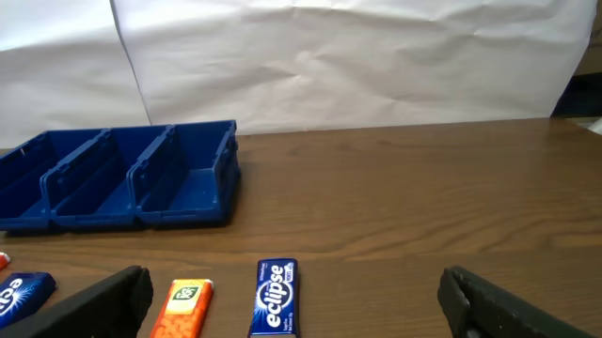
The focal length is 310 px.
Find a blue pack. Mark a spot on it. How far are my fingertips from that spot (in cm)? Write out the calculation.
Where the fingertips would meet: pixel (300, 266), depth ≈ 9.9 cm
Blue pack: pixel (275, 323), depth ≈ 24.2 cm
Forward = object depth − fingertip depth = 24.2 − 9.9 = 14.3 cm
Right of the fingertips ≈ -1.9 cm
Down from the fingertips ≈ 8.9 cm
Total distance = √(forward² + right² + down²) = √(14.3² + (-1.9)² + 8.9²) = 17.0 cm
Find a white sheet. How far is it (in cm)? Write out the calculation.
Location: (302, 65)
Opposite edges: (134, 66), (576, 66)
Size in the image = 576 − 134 = 442 px
Real size ≈ 82.4 cm
Distance = focal length × real size / size in the image = 310 × 82.4 / 442 = 57.8 cm
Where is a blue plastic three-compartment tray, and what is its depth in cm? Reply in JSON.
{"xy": [90, 177], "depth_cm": 41.4}
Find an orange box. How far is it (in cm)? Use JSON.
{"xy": [179, 324], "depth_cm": 25.2}
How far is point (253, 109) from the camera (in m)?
0.60
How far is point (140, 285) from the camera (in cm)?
8.2
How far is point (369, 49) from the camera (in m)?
0.55
